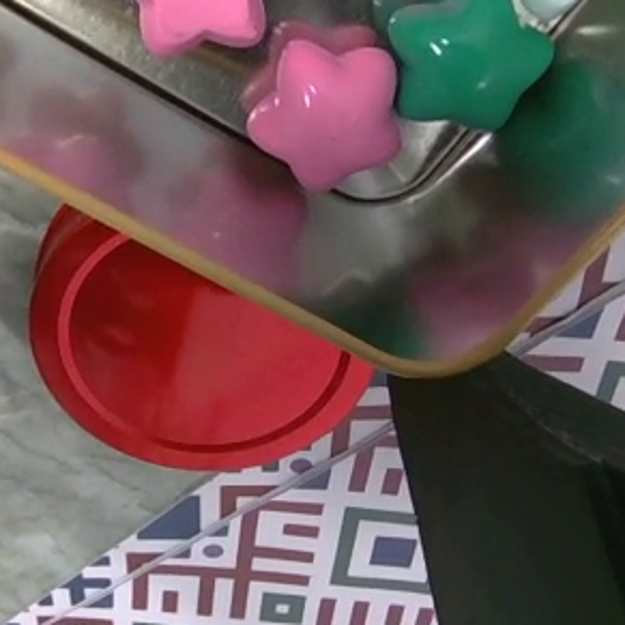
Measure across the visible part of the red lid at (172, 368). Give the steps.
Physical size: about 5.8 cm
Opposite edges: (33, 297), (312, 441)
Apparent size = sqrt((312 - 33)^2 + (441 - 297)^2) = 314 px
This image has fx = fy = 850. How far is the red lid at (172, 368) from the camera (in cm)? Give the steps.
Depth = focal length * physical size / apparent size = 850 * 5.8 / 314 = 15.7 cm
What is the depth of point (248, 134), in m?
0.13
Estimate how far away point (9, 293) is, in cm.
16.0
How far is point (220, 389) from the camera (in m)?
0.15
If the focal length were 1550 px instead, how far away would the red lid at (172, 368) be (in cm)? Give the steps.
Depth = focal length * physical size / apparent size = 1550 * 5.8 / 314 = 28.6 cm
